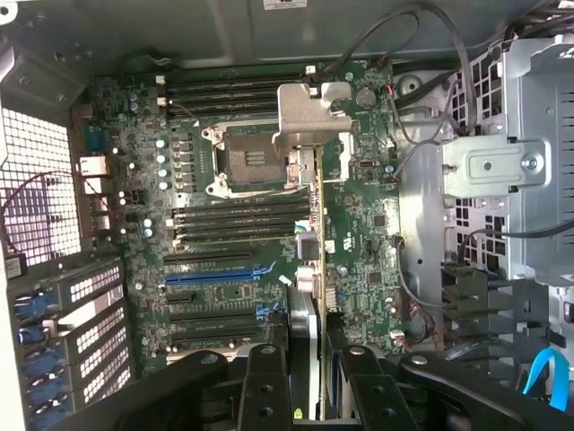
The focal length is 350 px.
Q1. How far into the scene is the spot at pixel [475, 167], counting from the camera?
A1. Maybe 0.281 m.

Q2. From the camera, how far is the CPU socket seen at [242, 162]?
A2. Maybe 0.352 m.

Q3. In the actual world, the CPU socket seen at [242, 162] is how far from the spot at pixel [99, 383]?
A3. The distance is about 0.233 m.

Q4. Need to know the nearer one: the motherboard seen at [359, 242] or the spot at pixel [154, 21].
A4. The spot at pixel [154, 21] is closer to the camera.

